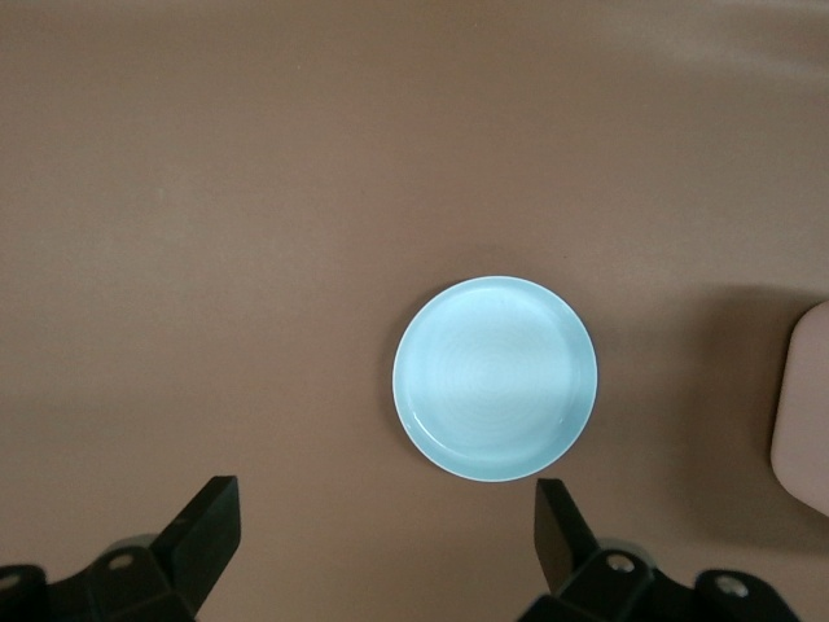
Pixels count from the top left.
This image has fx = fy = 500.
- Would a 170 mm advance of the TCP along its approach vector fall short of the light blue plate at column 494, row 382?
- Yes
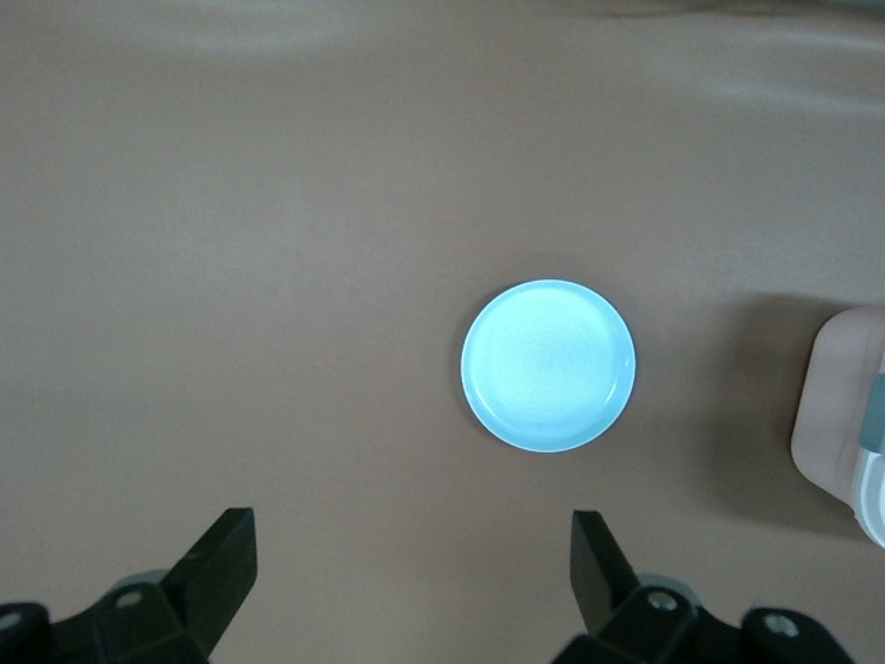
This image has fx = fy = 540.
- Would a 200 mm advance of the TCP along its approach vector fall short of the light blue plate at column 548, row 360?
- Yes
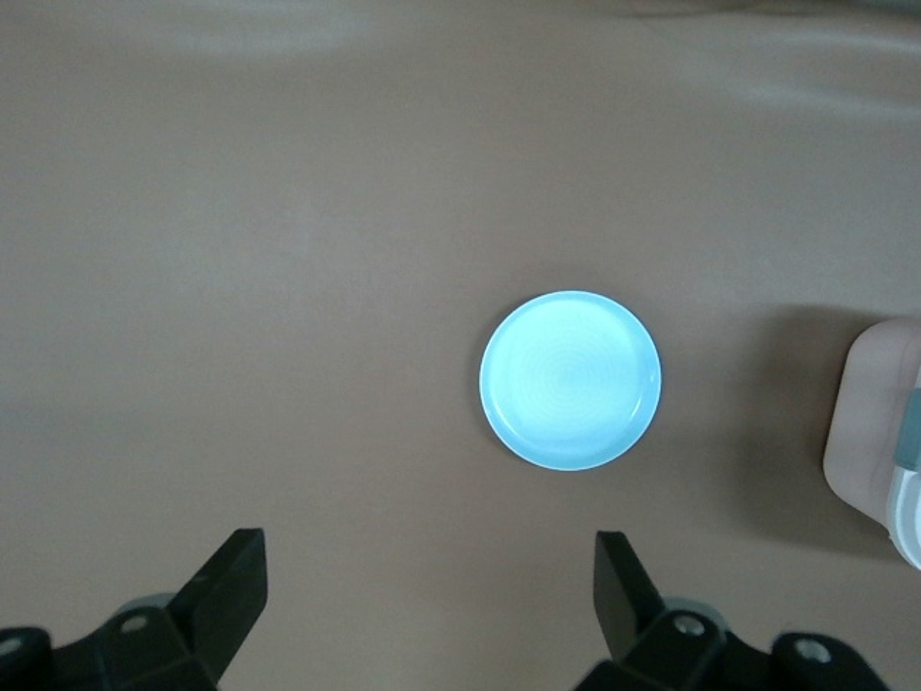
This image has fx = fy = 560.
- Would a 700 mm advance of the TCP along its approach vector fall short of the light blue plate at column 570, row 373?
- No
